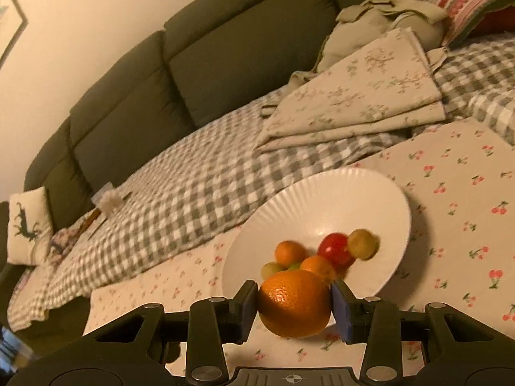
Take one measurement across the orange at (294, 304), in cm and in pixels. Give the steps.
Actual size ≈ 2.9 cm
Edges: (294, 270), (294, 337)
Size in the image = 337 − 270 = 67 px
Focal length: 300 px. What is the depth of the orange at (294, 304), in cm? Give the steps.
Distance = focal length × actual size ÷ size in the image = 300 × 2.9 ÷ 67 = 13.0 cm
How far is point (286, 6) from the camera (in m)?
0.712
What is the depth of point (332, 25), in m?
0.707
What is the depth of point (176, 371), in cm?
27.4
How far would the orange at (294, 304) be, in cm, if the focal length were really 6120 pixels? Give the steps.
Distance = focal length × actual size ÷ size in the image = 6120 × 2.9 ÷ 67 = 264.9 cm
